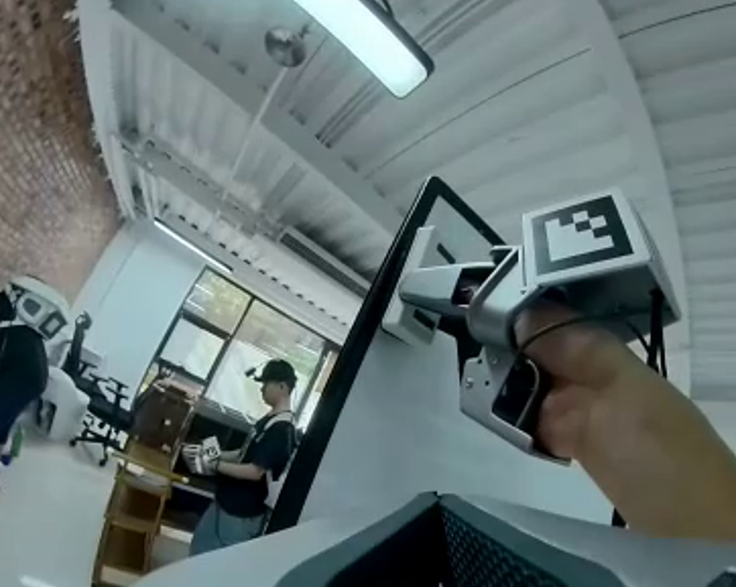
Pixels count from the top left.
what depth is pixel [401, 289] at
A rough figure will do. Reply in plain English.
Pixel [401, 289] has a depth from the camera of 0.28 meters.
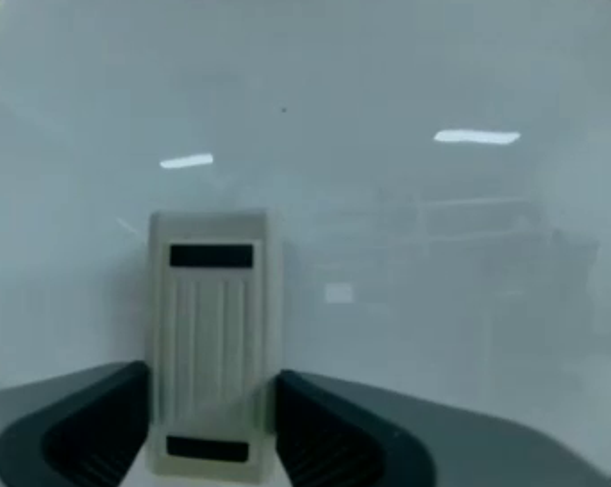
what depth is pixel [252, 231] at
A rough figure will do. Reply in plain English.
Pixel [252, 231] has a depth from the camera of 0.10 meters.
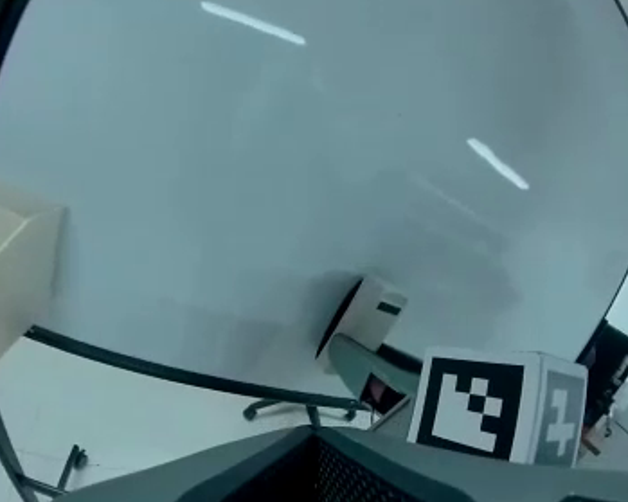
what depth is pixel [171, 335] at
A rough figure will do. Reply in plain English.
Pixel [171, 335] has a depth from the camera of 0.25 meters.
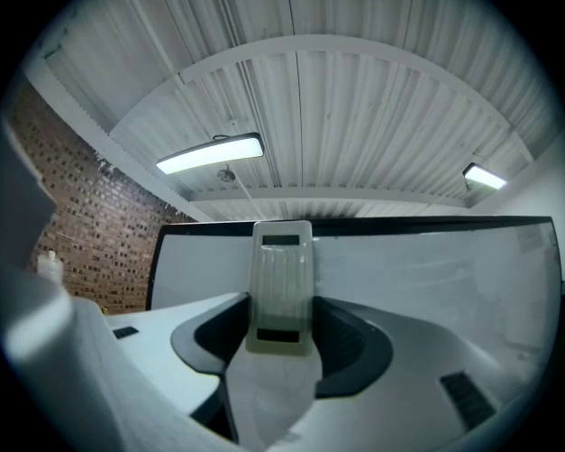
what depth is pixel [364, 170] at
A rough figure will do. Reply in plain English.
Pixel [364, 170] has a depth from the camera of 1.56 meters.
